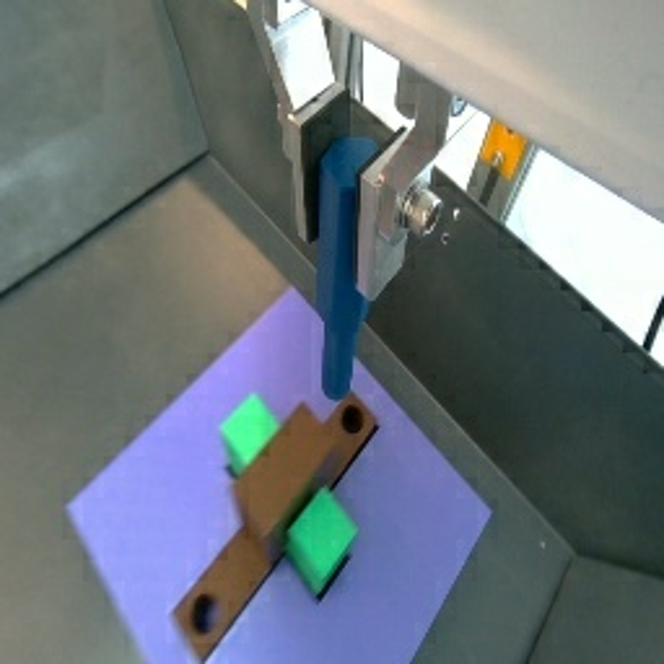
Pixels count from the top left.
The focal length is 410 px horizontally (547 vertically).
[request] Kindly provide the distance between the spot at [540, 538] and the spot at [590, 372]. Measure in centimeters. Just the number.
[reply] 13.0
[request] Does the spot at [634, 374] or the spot at [92, 302] sit farther from the camera?
[reply] spot at [92, 302]
[request] From where this photo was taken, how far away is the spot at [242, 639]? Measure in centimeters. Just the number.
[reply] 26.8
[request] How far are the spot at [634, 374] and the spot at [92, 302] from each other? Measure in centimeters. Just the number.
[reply] 49.4
